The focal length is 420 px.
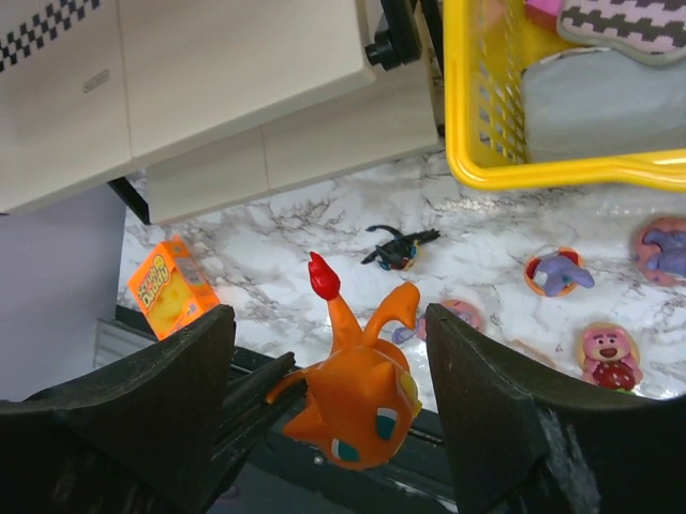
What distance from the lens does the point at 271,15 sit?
31.1 centimetres

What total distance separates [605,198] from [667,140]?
10.7 cm

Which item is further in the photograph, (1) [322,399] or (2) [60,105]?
(2) [60,105]

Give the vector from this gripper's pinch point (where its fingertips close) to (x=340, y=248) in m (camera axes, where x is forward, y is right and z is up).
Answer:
(0.397, -0.001, 0.033)

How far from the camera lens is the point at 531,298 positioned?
1.472 ft

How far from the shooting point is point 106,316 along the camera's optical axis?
0.765 metres

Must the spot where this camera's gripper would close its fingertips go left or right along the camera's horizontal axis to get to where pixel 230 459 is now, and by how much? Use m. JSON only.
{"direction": "left", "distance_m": 0.038}

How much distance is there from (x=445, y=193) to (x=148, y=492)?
17.68 inches

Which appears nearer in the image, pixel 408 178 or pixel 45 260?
pixel 408 178

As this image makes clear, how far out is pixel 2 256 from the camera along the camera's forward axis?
23.67 inches

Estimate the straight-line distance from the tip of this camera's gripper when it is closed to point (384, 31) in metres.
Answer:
0.213

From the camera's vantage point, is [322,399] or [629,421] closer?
[629,421]

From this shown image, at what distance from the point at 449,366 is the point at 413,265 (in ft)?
1.300

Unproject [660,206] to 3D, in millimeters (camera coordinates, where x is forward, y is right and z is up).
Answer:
(397, 301, 51)

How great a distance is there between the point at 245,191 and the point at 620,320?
46.8cm

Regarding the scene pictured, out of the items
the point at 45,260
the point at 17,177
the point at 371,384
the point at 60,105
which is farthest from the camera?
the point at 45,260

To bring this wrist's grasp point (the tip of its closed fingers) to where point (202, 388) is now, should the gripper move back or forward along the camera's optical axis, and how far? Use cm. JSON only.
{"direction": "back", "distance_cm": 3.6}

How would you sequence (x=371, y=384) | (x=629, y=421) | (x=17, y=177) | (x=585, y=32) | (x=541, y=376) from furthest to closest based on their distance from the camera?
(x=17, y=177) → (x=585, y=32) → (x=371, y=384) → (x=541, y=376) → (x=629, y=421)

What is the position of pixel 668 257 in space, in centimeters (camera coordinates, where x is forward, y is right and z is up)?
(35.7, 27.7, 0.1)

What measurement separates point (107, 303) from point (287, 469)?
449 millimetres

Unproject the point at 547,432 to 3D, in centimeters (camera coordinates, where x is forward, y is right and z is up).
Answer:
(5.9, 2.8, -2.4)

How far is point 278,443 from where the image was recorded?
59.1 cm

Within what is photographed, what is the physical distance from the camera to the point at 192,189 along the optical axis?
0.622 meters

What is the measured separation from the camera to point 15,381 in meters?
0.651

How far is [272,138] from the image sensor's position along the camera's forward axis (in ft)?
1.832

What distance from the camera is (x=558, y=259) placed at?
37.5cm

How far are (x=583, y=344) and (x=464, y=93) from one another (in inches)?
11.60
